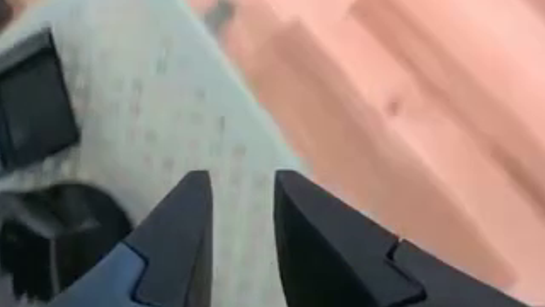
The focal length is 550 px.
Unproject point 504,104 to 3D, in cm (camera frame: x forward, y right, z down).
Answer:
(35.6, 14.0, -3.0)

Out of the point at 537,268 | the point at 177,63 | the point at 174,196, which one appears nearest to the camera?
the point at 174,196

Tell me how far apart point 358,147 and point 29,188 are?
8.27 inches

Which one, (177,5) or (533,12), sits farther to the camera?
(533,12)

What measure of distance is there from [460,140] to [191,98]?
189mm

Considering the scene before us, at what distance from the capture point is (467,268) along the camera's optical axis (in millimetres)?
360

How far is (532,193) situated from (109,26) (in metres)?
0.262

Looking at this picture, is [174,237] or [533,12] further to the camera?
[533,12]

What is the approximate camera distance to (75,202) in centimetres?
25.1

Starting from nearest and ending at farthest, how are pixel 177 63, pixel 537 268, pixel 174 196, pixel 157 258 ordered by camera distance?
pixel 157 258
pixel 174 196
pixel 177 63
pixel 537 268

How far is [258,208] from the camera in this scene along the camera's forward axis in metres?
0.241

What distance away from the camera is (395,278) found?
7.1 cm

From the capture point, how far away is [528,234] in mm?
351

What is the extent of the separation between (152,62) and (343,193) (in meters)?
0.175

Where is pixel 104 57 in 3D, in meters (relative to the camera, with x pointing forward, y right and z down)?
(0.267, -0.084, -0.048)

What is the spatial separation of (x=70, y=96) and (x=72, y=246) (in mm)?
80

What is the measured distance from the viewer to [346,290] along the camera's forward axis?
3.01 inches

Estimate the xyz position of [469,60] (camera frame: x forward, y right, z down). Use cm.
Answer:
(36.2, 12.2, -5.9)

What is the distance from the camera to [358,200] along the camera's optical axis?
0.380 metres

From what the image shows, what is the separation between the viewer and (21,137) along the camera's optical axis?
26.8cm

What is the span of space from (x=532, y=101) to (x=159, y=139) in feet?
0.752

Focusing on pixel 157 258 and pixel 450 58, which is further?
pixel 450 58

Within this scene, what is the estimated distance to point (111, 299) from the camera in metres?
0.061
